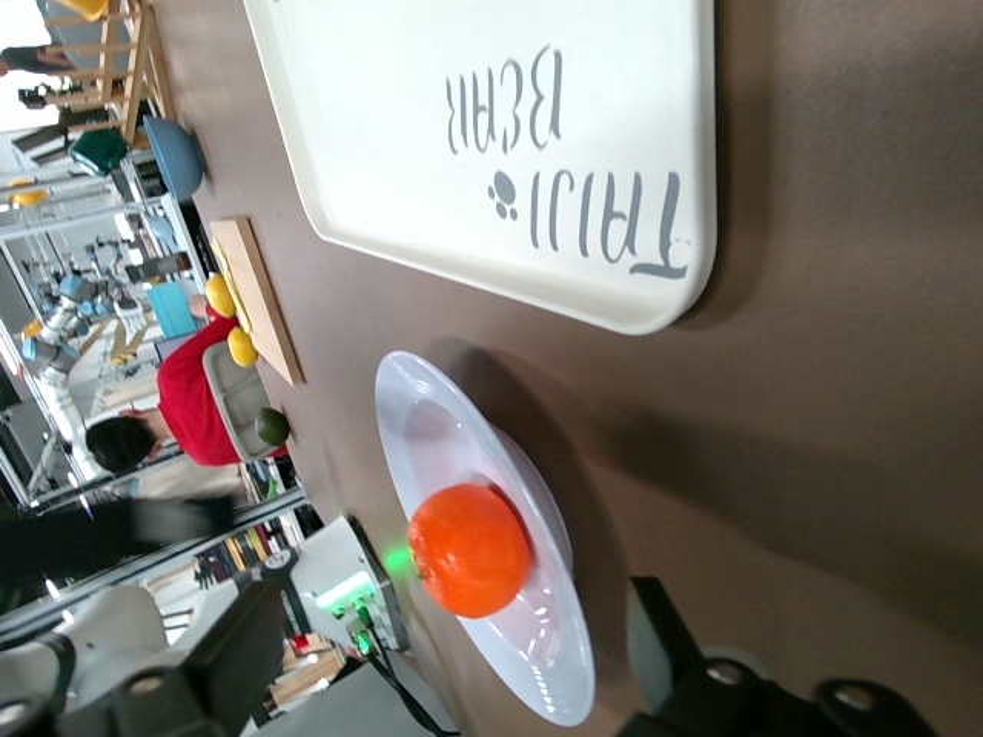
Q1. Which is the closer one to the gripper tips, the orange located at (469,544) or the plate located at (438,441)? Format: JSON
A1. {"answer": "orange"}

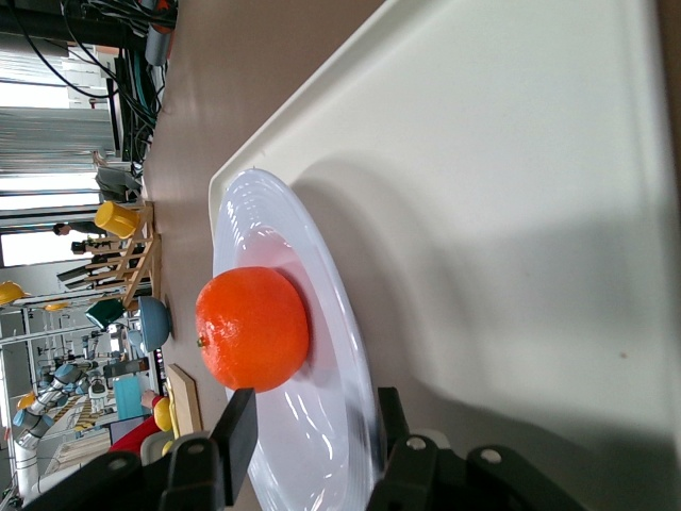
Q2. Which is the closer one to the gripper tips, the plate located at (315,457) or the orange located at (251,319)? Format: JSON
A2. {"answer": "orange"}

